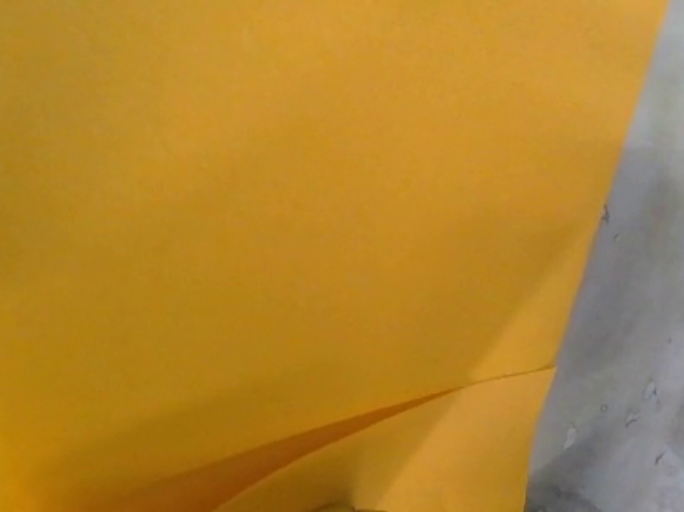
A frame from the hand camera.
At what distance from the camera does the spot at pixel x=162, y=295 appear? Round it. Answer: about 6cm
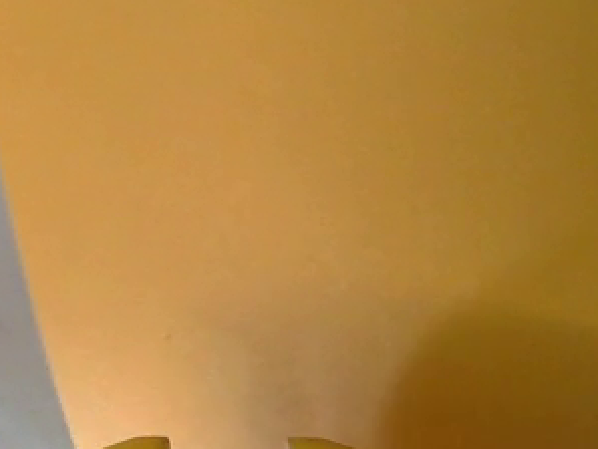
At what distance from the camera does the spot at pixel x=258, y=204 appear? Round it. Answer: about 10cm
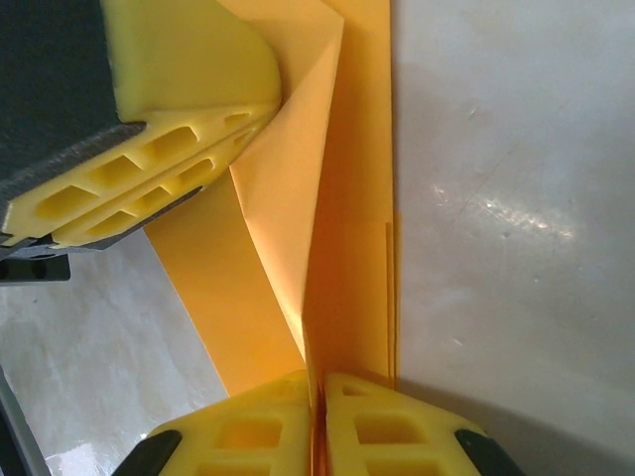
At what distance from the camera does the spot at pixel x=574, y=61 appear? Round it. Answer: about 6cm
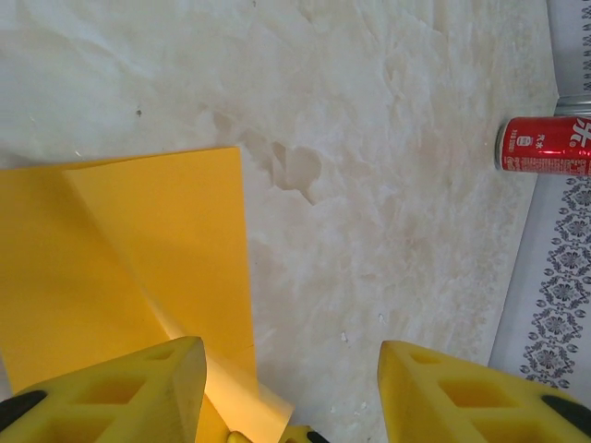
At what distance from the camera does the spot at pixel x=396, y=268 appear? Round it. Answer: about 30cm
